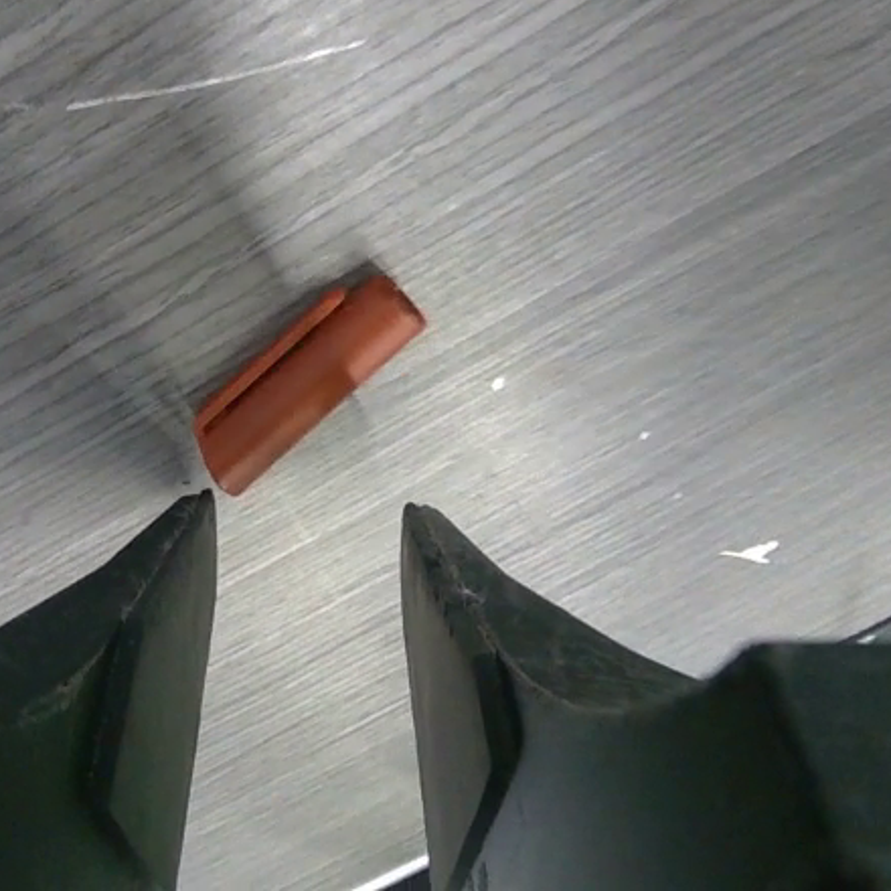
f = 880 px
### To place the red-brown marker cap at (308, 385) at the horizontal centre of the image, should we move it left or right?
right

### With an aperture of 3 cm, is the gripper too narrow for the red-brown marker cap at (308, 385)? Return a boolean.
false

